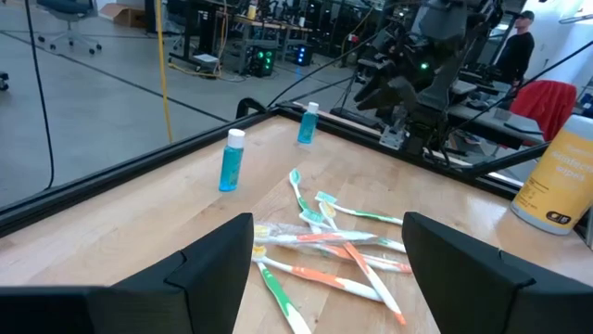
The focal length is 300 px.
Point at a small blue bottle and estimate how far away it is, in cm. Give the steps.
Position in the image: (235, 140)
Endpoints: (226, 191), (237, 129)
Apparent span = sqrt((237 - 226)^2 + (191 - 129)^2) = 63 px
True span ≈ 9.4 cm
Distance from the camera = focal length * true span / apparent span = 300 * 9.4 / 63 = 44.8 cm
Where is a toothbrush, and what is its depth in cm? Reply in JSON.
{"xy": [345, 284], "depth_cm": 32.8}
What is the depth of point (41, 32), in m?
3.898
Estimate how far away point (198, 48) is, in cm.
497.6
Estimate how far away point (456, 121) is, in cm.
117.1
